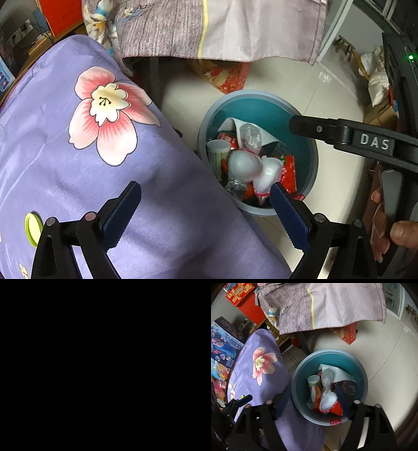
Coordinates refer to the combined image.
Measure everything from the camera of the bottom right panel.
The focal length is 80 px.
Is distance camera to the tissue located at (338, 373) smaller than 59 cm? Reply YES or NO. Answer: YES
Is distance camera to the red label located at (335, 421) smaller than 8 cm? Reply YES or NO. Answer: NO
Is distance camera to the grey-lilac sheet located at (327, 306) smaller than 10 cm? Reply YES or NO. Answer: NO
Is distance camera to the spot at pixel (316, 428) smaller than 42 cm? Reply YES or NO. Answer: YES
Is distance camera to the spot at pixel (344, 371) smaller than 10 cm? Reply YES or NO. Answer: NO
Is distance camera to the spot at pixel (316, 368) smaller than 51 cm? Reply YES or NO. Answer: YES
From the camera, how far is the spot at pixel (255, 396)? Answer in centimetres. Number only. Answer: 22.2
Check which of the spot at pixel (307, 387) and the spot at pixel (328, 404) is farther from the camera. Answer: spot at pixel (307, 387)
